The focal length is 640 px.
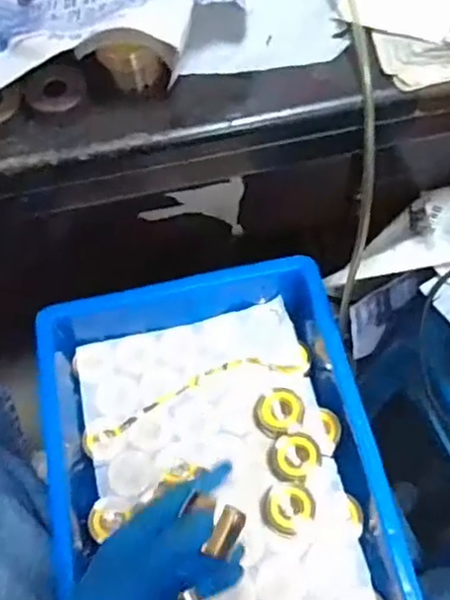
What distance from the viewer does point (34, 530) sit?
0.469m

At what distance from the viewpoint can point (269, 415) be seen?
1.830 feet

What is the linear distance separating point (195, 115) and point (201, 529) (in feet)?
0.886

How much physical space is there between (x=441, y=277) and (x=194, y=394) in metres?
0.252

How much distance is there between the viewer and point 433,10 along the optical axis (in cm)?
43.9

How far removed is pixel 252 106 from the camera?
43.7 centimetres

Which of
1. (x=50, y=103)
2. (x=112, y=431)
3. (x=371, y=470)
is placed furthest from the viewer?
(x=112, y=431)

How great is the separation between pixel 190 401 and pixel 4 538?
207 millimetres

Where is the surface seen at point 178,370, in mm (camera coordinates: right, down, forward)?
(-45, 68, 610)

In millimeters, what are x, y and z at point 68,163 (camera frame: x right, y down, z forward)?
(-101, -88, 416)

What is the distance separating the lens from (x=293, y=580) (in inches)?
20.49

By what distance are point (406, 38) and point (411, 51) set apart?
1.2cm

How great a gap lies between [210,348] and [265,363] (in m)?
0.056

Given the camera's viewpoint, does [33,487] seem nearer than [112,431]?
Yes

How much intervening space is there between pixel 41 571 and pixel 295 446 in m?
0.219

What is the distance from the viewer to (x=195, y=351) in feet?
2.026

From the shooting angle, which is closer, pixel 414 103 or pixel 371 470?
pixel 414 103

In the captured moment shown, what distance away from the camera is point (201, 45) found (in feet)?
1.439

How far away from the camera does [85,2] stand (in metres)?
0.406

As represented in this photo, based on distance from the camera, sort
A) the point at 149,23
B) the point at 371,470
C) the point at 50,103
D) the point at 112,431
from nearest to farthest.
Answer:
the point at 149,23 → the point at 50,103 → the point at 371,470 → the point at 112,431

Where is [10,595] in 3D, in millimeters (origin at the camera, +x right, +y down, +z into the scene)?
(-144, 199, 430)

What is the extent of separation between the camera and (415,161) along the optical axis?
61.9 cm

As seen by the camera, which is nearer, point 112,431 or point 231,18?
point 231,18
